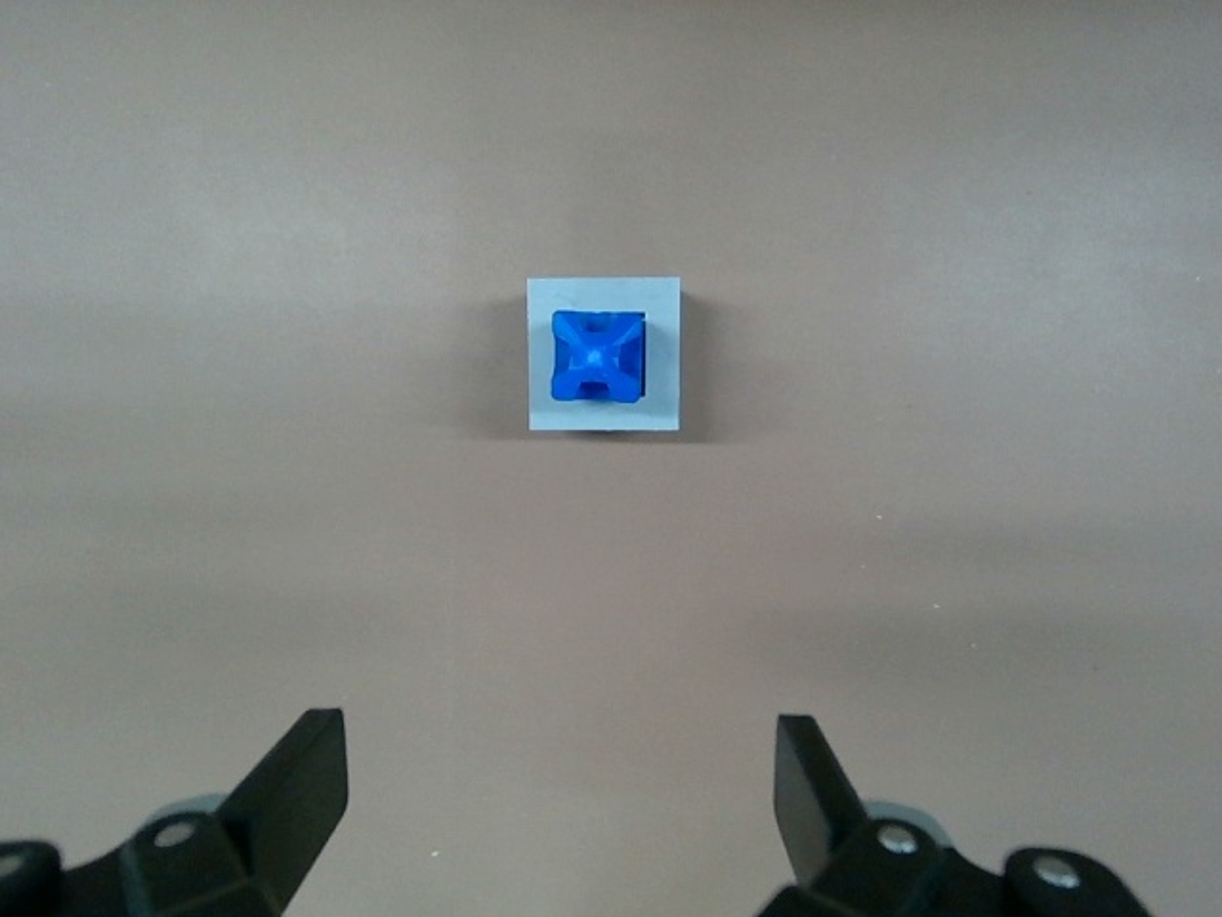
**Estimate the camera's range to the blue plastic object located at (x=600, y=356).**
42.3 cm

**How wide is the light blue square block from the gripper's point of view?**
8.9 cm

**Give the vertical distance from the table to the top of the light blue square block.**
8.1 cm

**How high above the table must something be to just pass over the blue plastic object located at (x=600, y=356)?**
9.2 cm

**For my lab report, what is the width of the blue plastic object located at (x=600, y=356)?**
5.1 cm

